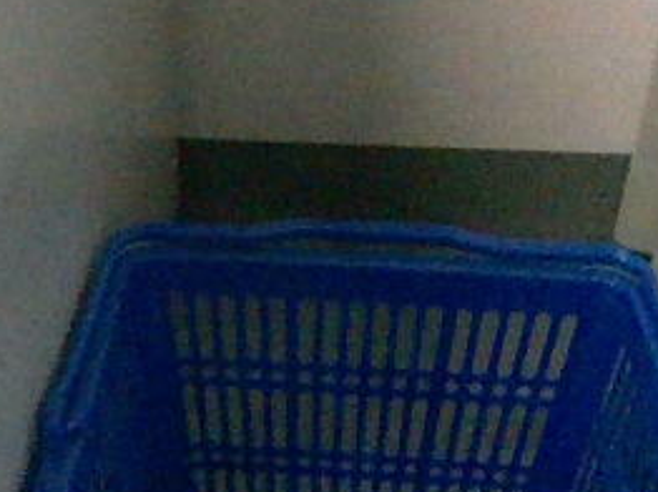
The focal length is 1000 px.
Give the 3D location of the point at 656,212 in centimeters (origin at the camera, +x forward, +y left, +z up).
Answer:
(88.7, -27.9, 3.1)

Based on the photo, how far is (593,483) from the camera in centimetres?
65.6

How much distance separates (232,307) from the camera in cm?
63.8

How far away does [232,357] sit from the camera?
0.665 meters

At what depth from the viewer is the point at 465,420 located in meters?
0.714

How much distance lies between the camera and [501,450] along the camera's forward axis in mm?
723

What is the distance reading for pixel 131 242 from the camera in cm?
61.1

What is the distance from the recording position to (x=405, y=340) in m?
0.668

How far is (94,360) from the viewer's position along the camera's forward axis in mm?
516

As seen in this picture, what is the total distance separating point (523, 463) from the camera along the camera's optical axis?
2.388 feet
